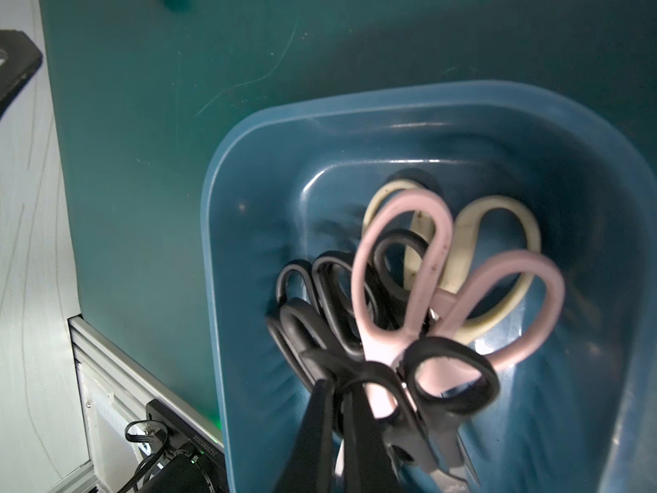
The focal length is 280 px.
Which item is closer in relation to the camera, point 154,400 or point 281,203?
point 281,203

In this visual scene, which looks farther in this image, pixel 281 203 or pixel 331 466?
pixel 281 203

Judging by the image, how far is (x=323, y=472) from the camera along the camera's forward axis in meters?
0.062

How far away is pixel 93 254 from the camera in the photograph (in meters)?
0.339

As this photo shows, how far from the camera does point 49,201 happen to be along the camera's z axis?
34.4 cm

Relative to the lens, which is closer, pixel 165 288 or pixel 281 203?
pixel 281 203

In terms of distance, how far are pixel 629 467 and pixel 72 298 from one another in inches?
21.95

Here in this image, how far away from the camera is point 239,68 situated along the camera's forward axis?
189mm

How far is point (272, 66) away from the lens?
0.585ft

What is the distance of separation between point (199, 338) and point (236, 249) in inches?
6.52

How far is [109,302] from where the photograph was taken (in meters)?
0.344

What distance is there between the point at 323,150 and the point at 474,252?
93 millimetres

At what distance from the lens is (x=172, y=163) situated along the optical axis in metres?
0.239

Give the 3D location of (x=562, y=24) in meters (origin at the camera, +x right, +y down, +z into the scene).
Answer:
(0.096, -0.086, 0.115)

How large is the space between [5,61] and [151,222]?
0.155 meters

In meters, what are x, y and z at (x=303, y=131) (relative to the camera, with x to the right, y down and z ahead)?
(-0.012, -0.049, 0.126)

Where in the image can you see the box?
[225,222]

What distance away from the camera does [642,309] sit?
0.256 feet
